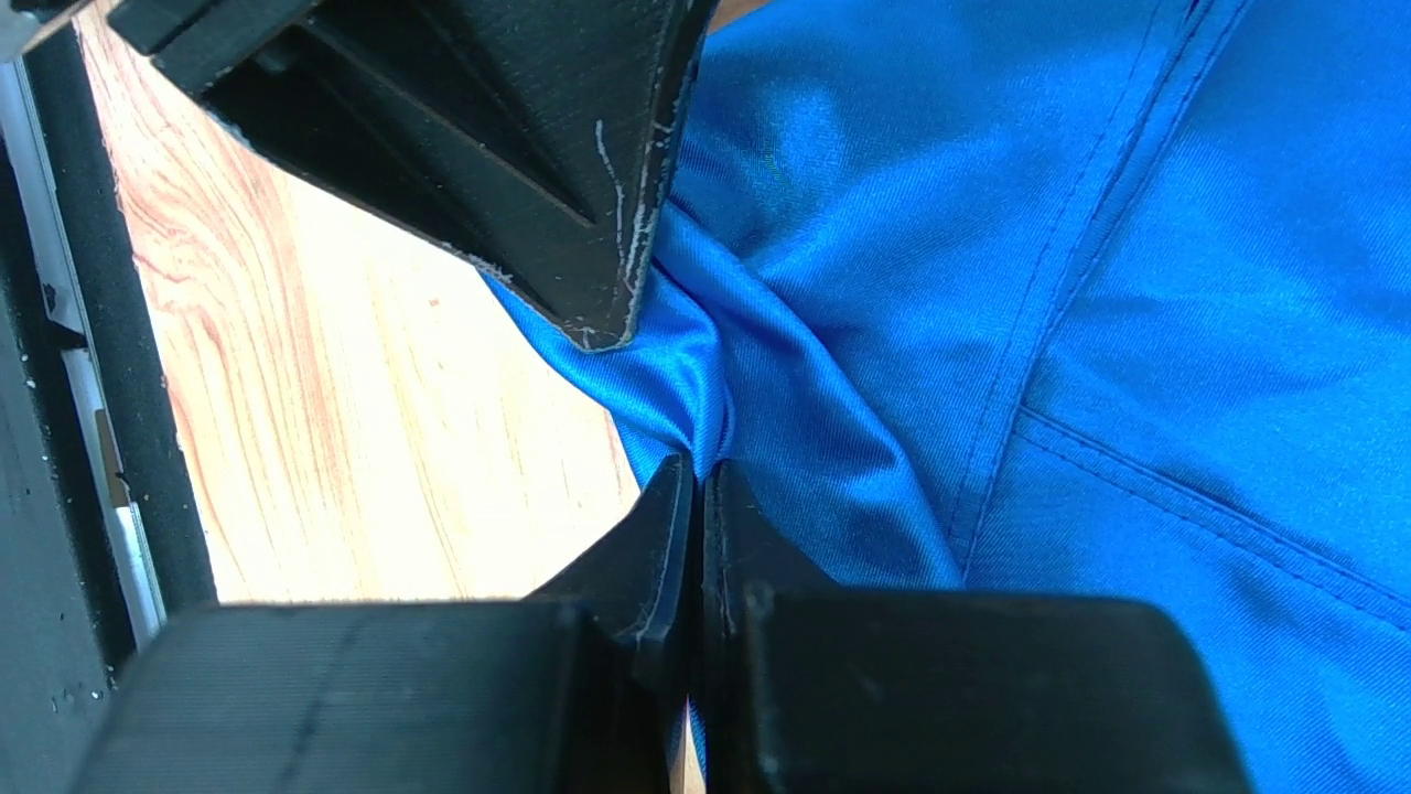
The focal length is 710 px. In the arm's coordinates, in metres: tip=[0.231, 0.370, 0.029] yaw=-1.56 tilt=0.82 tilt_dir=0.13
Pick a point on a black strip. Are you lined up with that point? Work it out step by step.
Black strip: pixel (85, 189)
Spot straight below the gripper: (701, 465)
Gap right in the picture: about -0.182 m
Gap up in the picture: about 0.074 m
Picture right, in the arm's axes = (cos(yaw), sin(yaw)) = (cos(-1.56), sin(-1.56)) = (0.011, -1.000)
Picture up, in the arm's axes = (-sin(yaw), cos(yaw)) = (1.000, 0.011)
Move = gap right * picture right + gap up * picture up = -0.182 * (0.011, -1.000) + 0.074 * (1.000, 0.011) = (0.072, 0.183) m
Target = tip + move = (0.231, 0.370) + (0.072, 0.183) = (0.303, 0.553) m
Length of the move = sqrt(0.072^2 + 0.183^2) = 0.197 m
Lined up (within 0.02 m)? 0.197 >= 0.02, so no
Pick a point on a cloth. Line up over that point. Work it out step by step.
Cloth: pixel (1026, 329)
Spot straight below the gripper: (701, 465)
Gap right in the picture: about 0.069 m
Gap up in the picture: about 0.030 m
Picture right, in the arm's axes = (cos(yaw), sin(yaw)) = (cos(-1.56), sin(-1.56)) = (0.011, -1.000)
Picture up, in the arm's axes = (-sin(yaw), cos(yaw)) = (1.000, 0.011)
Move = gap right * picture right + gap up * picture up = 0.069 * (0.011, -1.000) + 0.030 * (1.000, 0.011) = (0.031, -0.069) m
Target = tip + move = (0.231, 0.370) + (0.031, -0.069) = (0.262, 0.301) m
Length of the move = sqrt(0.031^2 + (-0.069)^2) = 0.076 m
Lined up before moving (within 0.02 m)? 0.076 >= 0.02, so no
